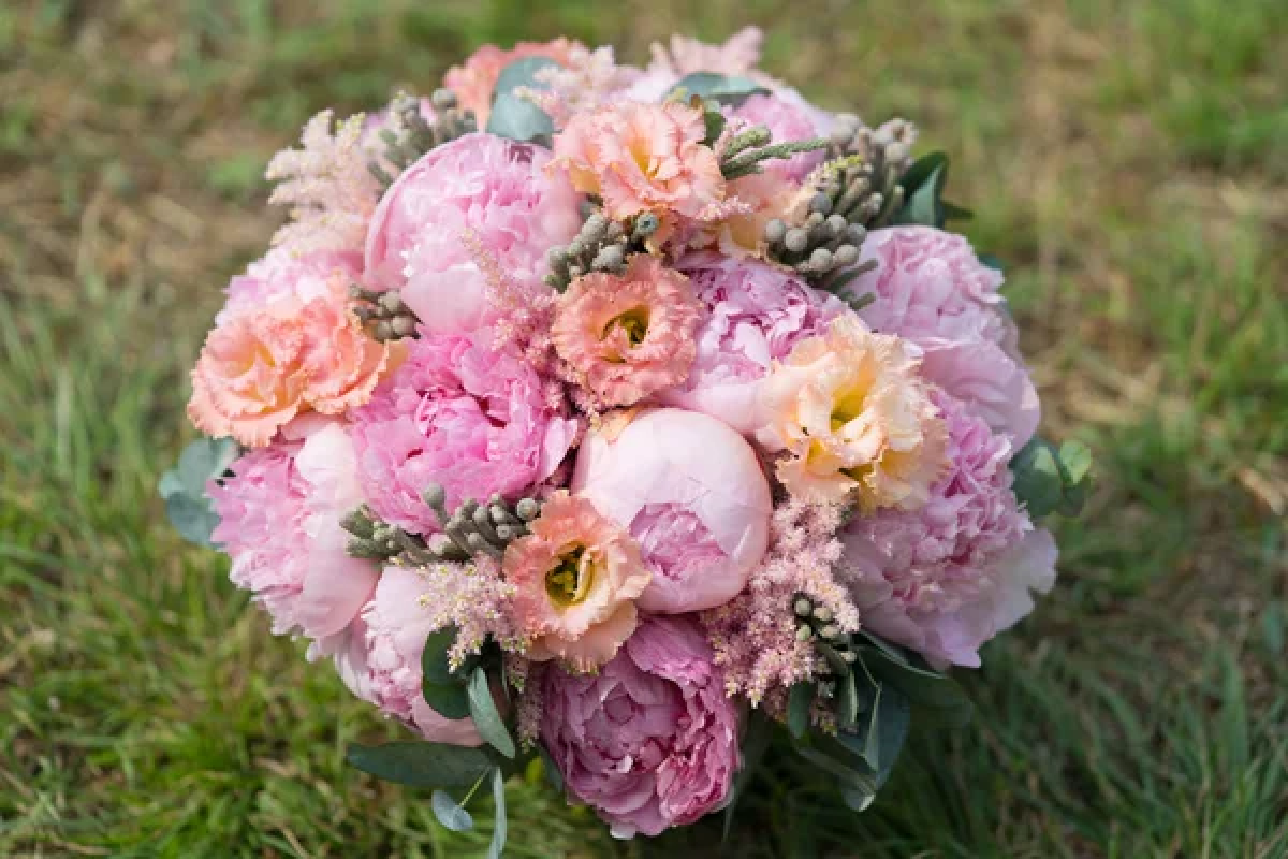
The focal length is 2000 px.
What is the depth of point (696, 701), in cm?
71.5
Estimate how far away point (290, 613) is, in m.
0.735
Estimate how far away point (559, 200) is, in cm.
73.0
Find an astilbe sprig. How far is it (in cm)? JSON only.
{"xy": [773, 604], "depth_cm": 70.5}
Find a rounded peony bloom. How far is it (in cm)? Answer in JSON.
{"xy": [952, 552], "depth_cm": 72.7}
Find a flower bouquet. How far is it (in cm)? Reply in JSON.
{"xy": [625, 430], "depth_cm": 70.9}
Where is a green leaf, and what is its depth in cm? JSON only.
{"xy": [421, 763], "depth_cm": 73.2}
